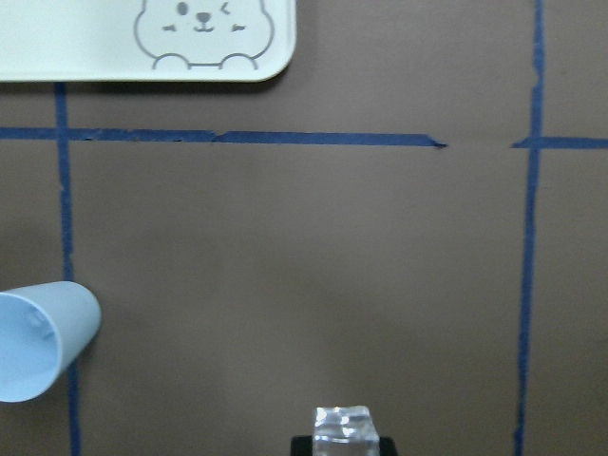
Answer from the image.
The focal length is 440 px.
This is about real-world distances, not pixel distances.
What's the spatial distance between the spot at (342, 78) and the spot at (74, 343)? About 292 mm
Q: distance between the spot at (588, 236) and the spot at (8, 218)? About 493 mm
please estimate depth for the spot at (167, 374) About 384 mm
